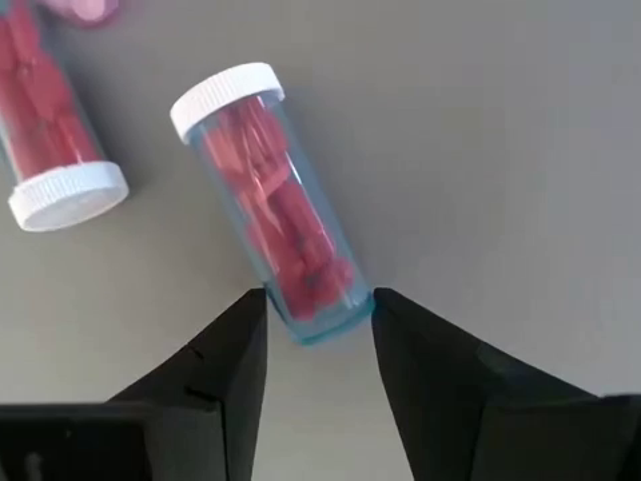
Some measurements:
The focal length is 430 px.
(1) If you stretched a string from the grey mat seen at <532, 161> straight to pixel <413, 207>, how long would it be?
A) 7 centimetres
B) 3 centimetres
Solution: B) 3 centimetres
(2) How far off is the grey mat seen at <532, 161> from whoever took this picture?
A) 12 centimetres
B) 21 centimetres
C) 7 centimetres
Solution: A) 12 centimetres
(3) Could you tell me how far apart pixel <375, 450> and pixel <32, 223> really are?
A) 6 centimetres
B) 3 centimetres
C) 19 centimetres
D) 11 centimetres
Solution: D) 11 centimetres
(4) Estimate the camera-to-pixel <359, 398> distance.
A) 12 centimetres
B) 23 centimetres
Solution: A) 12 centimetres
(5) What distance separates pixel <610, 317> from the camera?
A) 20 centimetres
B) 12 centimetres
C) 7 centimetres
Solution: B) 12 centimetres
